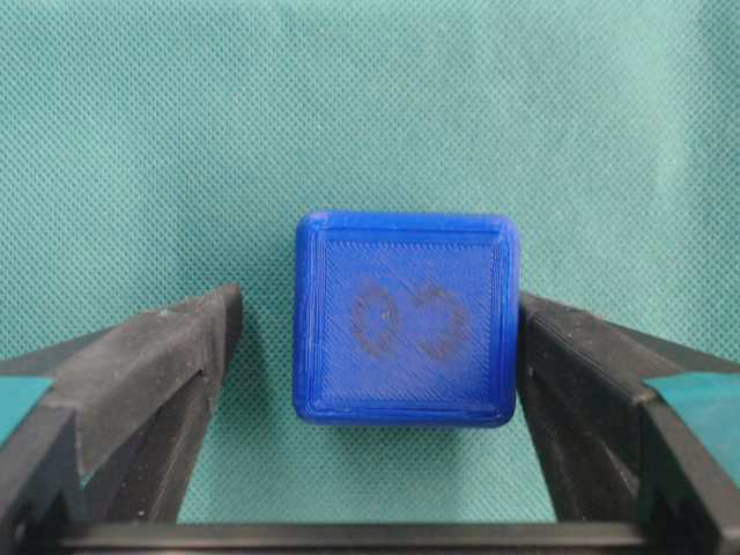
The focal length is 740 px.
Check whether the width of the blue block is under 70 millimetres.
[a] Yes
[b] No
[a]
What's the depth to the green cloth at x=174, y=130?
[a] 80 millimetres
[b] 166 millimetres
[b]
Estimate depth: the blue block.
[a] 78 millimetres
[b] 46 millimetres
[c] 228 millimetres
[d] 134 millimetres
[d]
